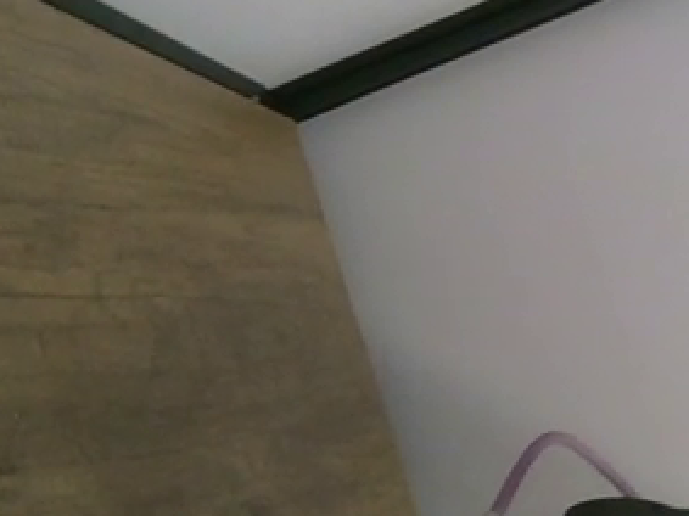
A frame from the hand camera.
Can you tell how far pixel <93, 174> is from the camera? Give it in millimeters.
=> around 542 mm
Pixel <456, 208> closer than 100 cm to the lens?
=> yes
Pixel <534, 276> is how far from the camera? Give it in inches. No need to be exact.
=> around 32 in
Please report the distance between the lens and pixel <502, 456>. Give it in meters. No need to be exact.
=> around 0.81 m
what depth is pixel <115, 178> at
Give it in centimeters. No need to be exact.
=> around 56 cm
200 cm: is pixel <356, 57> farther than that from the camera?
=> no
